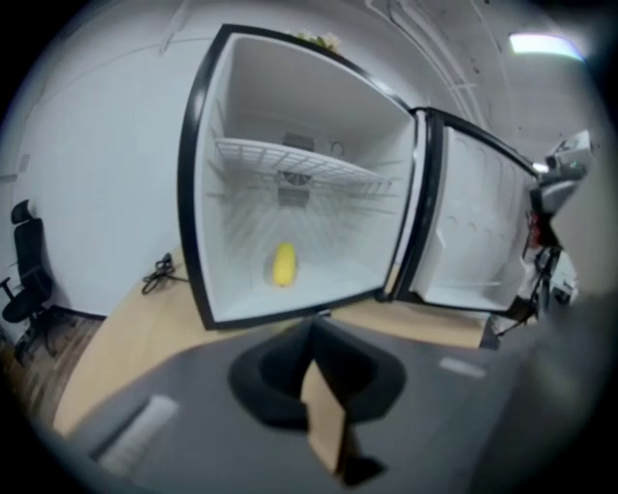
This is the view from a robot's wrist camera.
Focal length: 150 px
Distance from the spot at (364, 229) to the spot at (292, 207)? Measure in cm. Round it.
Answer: 21 cm
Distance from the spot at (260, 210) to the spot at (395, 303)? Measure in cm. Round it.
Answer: 45 cm
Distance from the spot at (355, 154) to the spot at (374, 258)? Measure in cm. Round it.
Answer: 31 cm
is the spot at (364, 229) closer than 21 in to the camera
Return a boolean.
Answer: true
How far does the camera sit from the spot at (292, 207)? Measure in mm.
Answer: 396 mm
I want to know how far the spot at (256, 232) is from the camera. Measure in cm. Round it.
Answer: 37 cm
